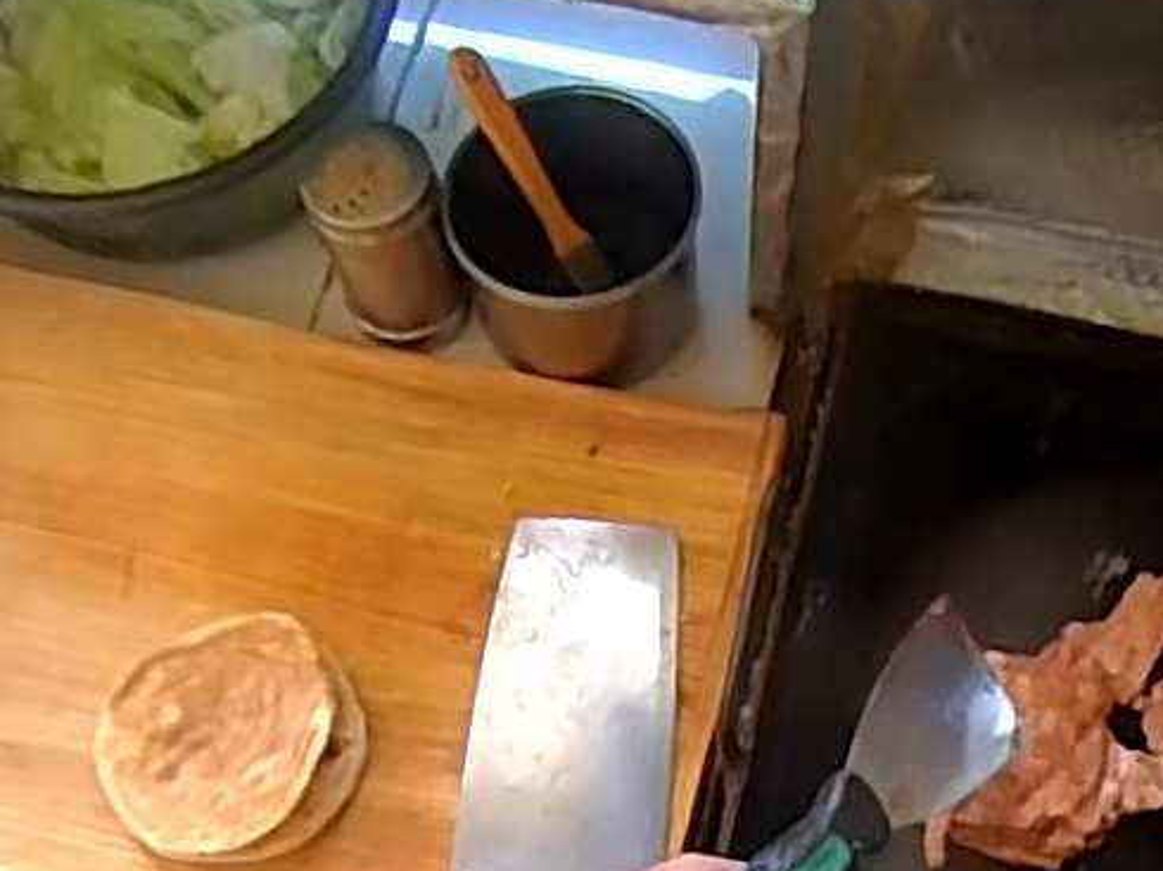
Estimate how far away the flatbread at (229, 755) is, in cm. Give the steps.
Edges: (92, 741), (366, 741)
True size parallel to the image plane ≈ 12.1 cm
Apparent size = 366 - 92 = 274 px
Focal length ≈ 1480 px
Depth = focal length × true size / apparent size = 1480 × 12.1 / 274 = 65.4 cm
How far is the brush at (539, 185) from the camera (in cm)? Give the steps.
Edges: (454, 49), (599, 291)
True size parallel to the image plane ≈ 13.8 cm
Apparent size = √((599 - 454)² + (291 - 49)²) = 282 px
Depth = focal length × true size / apparent size = 1480 × 13.8 / 282 = 72.4 cm
